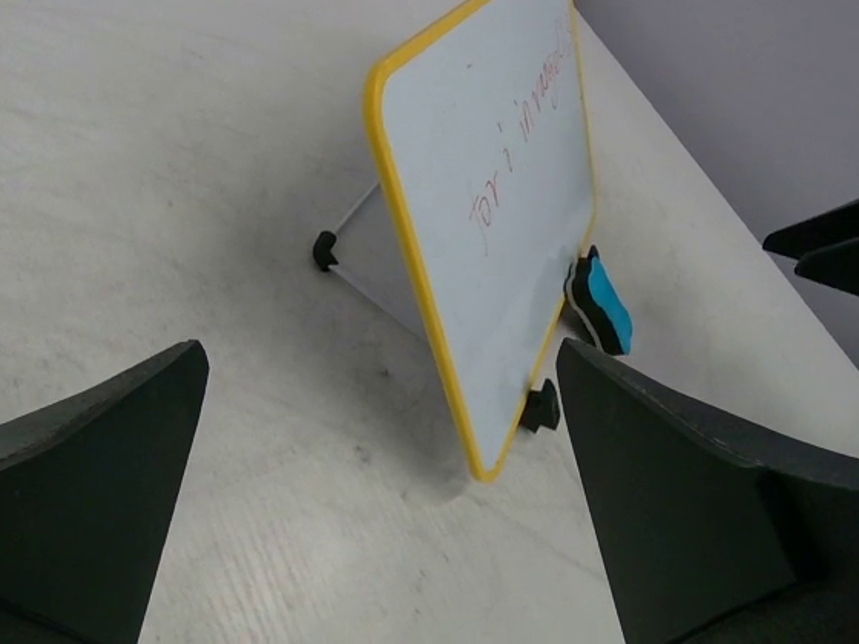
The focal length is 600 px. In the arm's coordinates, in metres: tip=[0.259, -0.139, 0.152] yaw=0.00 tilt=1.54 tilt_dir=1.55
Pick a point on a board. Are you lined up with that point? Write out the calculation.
Board: at (477, 121)
Where the gripper would land, going straight down: (222, 511)
Error right in the image ≈ 0.061 m
Error up in the image ≈ 0.153 m
Image right, in the arm's axes = (cos(yaw), sin(yaw)) = (cos(0.00), sin(0.00)) = (1.000, 0.000)
Image up, in the arm's axes = (-sin(yaw), cos(yaw)) = (0.000, 1.000)
Move = error right * image right + error up * image up = 0.061 * (1.000, 0.000) + 0.153 * (0.000, 1.000) = (0.061, 0.153) m
Target = tip + move = (0.259, -0.139) + (0.061, 0.153) = (0.320, 0.014) m
Length of the move = sqrt(0.061^2 + 0.153^2) = 0.165 m
Lined up (within 0.02 m)? 0.165 >= 0.02, so no
